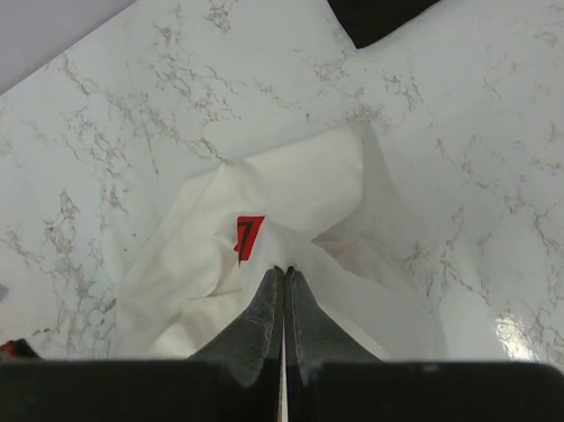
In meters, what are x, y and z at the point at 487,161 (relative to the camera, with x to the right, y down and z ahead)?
(0.193, -0.047, 0.410)

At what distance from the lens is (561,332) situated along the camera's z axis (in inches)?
14.09

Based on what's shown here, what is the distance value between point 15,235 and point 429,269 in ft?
1.868

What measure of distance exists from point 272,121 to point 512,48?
0.256 m

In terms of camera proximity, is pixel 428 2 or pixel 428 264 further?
pixel 428 2

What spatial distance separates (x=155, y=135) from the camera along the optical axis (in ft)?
1.873

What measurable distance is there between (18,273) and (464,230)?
583 mm

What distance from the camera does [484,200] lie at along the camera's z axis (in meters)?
0.403

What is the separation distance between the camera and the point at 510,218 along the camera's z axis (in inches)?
15.41

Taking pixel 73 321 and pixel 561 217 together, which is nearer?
pixel 561 217

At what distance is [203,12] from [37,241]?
38.7 centimetres

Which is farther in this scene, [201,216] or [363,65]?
[201,216]

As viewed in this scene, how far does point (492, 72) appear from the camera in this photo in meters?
0.425

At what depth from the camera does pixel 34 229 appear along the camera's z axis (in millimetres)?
620

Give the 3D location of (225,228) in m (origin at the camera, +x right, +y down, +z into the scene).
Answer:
(-0.064, 0.020, 0.501)

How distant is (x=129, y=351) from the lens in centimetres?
51.0

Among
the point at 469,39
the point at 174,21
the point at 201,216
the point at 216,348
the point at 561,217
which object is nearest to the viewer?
the point at 216,348

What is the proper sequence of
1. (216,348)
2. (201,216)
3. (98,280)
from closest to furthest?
(216,348), (201,216), (98,280)

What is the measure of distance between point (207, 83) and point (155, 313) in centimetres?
28.9

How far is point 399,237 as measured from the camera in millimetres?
426

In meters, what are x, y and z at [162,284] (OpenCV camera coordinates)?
(-0.141, 0.087, 0.519)

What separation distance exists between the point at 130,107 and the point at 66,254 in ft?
0.706

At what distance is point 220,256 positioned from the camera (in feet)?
1.626
